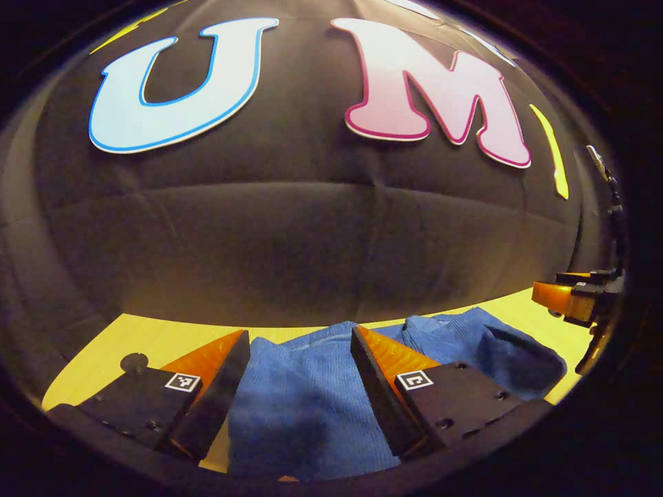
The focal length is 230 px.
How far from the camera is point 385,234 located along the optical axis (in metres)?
0.301

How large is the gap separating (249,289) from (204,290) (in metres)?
0.069

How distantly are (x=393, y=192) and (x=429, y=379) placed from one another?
258 mm

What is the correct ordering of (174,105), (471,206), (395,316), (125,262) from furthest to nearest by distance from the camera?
(395,316) > (471,206) > (125,262) > (174,105)

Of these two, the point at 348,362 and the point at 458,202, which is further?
the point at 458,202

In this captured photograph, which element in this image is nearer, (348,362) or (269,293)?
(348,362)

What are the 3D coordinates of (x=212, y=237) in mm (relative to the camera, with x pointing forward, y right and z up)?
(247, -148, 17)

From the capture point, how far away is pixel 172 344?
254 mm

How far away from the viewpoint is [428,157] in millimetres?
269

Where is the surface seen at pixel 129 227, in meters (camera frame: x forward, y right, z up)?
(0.209, -0.278, 0.036)

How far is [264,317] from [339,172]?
26.0 cm

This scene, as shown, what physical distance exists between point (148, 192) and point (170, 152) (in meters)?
0.067

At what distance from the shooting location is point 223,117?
0.190m

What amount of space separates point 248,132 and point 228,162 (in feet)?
0.153

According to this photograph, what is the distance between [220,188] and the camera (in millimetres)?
226

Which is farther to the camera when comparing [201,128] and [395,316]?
[395,316]

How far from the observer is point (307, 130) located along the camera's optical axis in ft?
0.732

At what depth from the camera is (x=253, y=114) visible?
0.654 ft

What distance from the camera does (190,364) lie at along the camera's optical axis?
8.1 cm

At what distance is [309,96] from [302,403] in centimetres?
39.3

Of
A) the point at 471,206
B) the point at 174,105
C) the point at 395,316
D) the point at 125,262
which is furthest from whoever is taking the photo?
the point at 395,316

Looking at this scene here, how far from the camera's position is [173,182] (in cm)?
20.6

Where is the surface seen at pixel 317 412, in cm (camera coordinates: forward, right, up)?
(16.4, -0.5, -18.8)
